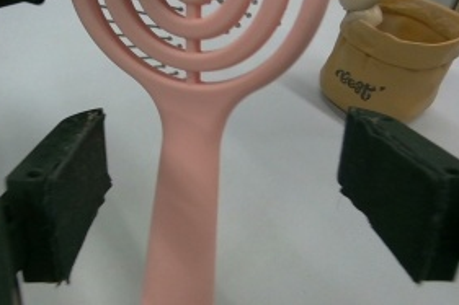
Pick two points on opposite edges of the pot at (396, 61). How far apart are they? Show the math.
Physical size ≈ 7.6 cm
Edges: (340, 26), (440, 82)
Apparent size = √((440 − 340)² + (82 − 26)²) = 115 px
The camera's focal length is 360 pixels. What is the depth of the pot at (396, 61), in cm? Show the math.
Distance from the camera = focal length × physical size / apparent size = 360 × 7.6 / 115 = 23.8 cm
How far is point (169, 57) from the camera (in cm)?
11.2
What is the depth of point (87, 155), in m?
0.086
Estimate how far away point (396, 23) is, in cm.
27.5
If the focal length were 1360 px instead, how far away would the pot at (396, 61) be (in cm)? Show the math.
Distance from the camera = focal length × physical size / apparent size = 1360 × 7.6 / 115 = 89.9 cm
